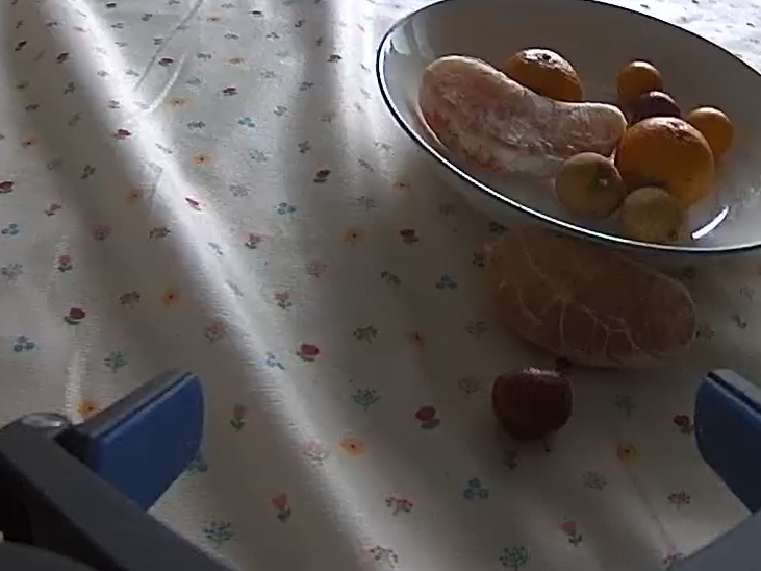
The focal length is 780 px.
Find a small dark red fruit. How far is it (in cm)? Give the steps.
Pixel: (532, 401)
Endpoints: (491, 405), (573, 405)
Size in pixels = 573 - 491 = 82 px
Physical size ~ 2.6 cm
Distance from the camera = focal length * physical size / size in pixels = 780 * 2.6 / 82 = 24.7 cm
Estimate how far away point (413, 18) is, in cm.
36.7
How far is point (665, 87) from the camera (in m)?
0.403
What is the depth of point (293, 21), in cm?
42.9
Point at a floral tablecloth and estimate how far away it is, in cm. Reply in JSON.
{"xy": [46, 165], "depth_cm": 29.7}
